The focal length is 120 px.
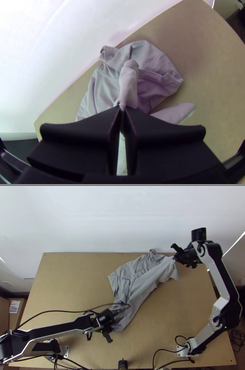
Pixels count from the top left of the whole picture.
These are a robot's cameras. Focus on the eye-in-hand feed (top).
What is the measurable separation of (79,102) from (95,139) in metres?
0.43

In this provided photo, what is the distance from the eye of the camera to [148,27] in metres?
0.32

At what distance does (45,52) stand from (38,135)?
0.71m

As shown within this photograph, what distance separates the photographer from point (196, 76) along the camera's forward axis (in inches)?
9.97

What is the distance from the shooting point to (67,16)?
0.734ft

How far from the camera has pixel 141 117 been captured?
71 mm

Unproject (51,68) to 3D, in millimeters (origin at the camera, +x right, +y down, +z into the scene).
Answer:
(-252, -79, 357)

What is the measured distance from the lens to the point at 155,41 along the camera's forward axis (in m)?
0.31

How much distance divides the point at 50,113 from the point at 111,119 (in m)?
0.63

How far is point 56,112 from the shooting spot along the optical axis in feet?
1.71

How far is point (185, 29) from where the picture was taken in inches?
10.37

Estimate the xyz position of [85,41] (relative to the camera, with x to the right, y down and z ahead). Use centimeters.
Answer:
(-11.7, -15.5, 33.0)

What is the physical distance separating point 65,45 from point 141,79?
9.72 inches

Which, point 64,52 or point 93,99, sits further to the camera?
point 93,99

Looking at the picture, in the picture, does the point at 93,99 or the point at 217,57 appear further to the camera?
the point at 93,99

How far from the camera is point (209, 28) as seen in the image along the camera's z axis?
0.23 metres

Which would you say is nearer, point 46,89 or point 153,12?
point 153,12
